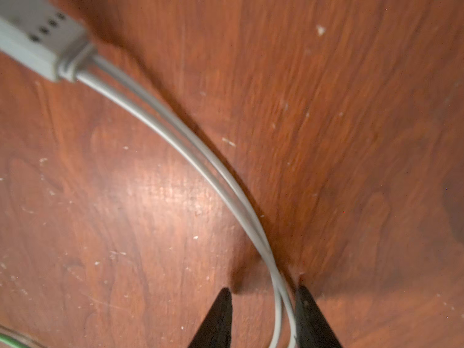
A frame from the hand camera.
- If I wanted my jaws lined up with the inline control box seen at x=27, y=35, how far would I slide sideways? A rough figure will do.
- Looks like 6 centimetres left.
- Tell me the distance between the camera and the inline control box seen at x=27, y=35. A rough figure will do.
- 5 centimetres.
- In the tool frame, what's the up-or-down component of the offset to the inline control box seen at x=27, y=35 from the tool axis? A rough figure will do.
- 9 centimetres up.
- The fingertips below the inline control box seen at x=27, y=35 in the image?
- Yes.
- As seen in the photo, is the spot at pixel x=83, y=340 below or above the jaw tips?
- In the photo, the spot at pixel x=83, y=340 is below the jaw tips.
